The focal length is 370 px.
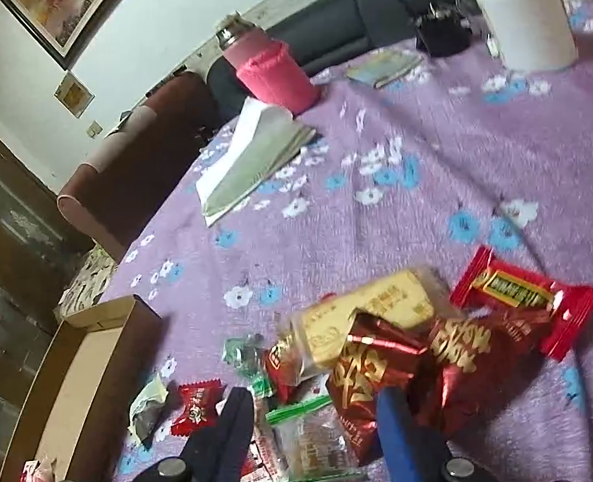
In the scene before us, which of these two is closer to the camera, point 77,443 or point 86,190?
point 77,443

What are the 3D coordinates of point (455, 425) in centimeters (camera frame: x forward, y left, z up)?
(11.5, -5.9, -6.6)

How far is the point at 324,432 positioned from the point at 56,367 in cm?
41.8

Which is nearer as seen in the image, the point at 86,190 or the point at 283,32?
the point at 86,190

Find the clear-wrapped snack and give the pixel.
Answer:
(304, 443)

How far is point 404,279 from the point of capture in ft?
0.604

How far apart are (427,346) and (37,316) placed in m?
3.415

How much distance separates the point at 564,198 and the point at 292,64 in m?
0.426

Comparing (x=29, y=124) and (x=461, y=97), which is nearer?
(x=461, y=97)

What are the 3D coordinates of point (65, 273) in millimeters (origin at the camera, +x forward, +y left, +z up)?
(2889, 2112, -207)

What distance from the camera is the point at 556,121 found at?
0.213 m

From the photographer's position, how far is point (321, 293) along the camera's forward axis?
235 millimetres

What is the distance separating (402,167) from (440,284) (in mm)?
122

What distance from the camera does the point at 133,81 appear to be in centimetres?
196.4

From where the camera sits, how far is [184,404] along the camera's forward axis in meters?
0.218

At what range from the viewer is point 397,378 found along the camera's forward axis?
5.13 inches

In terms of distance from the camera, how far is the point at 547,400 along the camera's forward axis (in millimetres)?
112

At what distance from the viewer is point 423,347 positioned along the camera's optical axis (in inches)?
4.97
